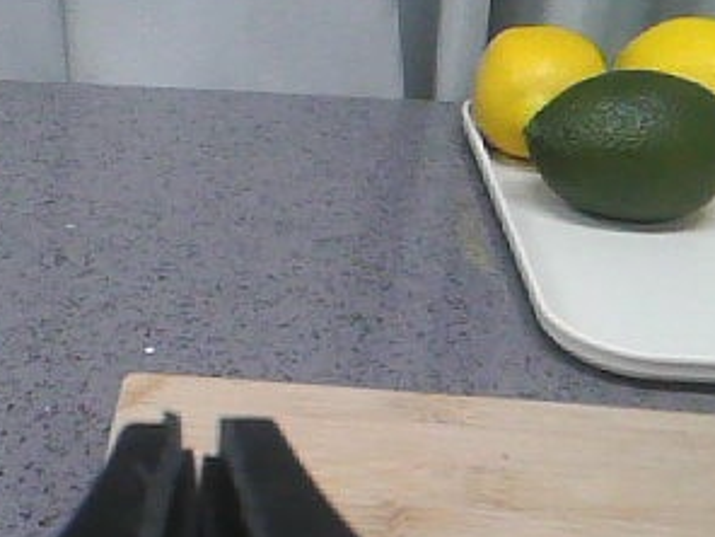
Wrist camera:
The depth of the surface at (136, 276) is 46.7 cm.
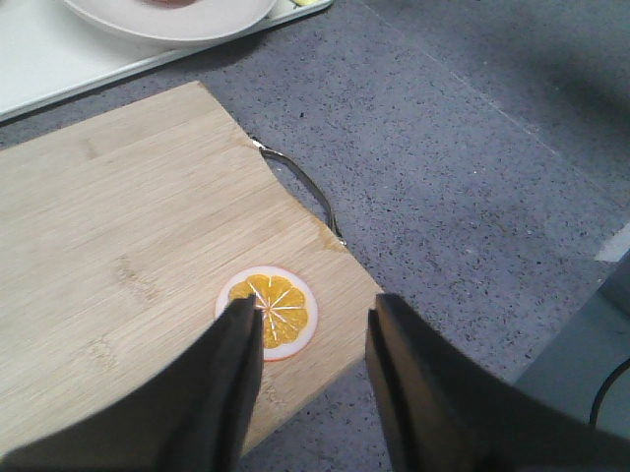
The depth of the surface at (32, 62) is 38.0 cm.
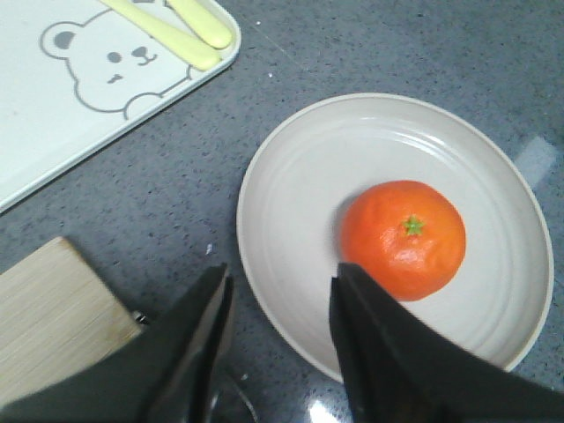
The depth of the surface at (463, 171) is 31.7 cm.
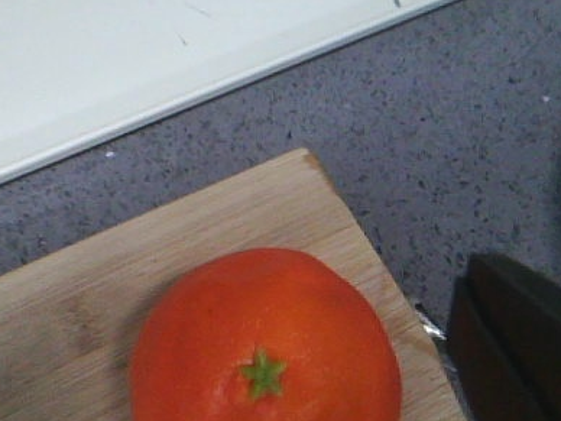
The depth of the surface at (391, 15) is 29.6 cm.
